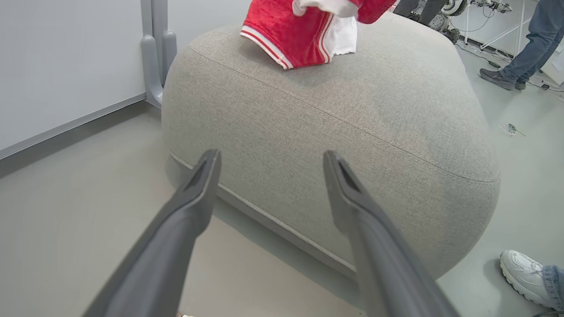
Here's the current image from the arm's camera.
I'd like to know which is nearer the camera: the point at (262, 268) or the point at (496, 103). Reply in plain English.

Of the point at (262, 268) and the point at (496, 103), the one in front from the camera's view is the point at (262, 268).

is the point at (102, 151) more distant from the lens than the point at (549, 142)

No.

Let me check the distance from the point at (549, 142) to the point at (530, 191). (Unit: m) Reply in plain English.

The distance from the point at (549, 142) to the point at (530, 191) is 0.743 m.

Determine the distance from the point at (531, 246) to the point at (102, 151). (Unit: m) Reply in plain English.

The estimated distance from the point at (102, 151) to the point at (531, 246) is 1.182 m.

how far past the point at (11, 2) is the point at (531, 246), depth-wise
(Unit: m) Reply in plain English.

Subtracting the depth of the point at (11, 2) from that of the point at (531, 246) gives 0.404 m.

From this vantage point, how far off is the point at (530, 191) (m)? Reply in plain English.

From the viewpoint of this photo, the point at (530, 191) is 0.956 m away.

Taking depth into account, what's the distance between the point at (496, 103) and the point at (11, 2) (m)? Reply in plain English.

The estimated distance from the point at (11, 2) to the point at (496, 103) is 2.245 m.

